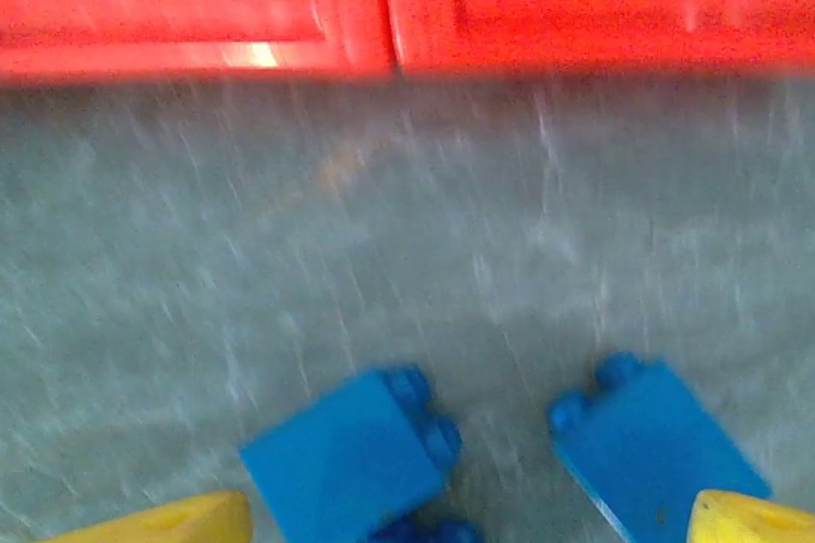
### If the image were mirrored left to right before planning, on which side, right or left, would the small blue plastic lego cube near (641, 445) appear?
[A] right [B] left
[B] left

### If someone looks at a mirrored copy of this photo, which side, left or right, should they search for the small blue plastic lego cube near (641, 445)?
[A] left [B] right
[A] left

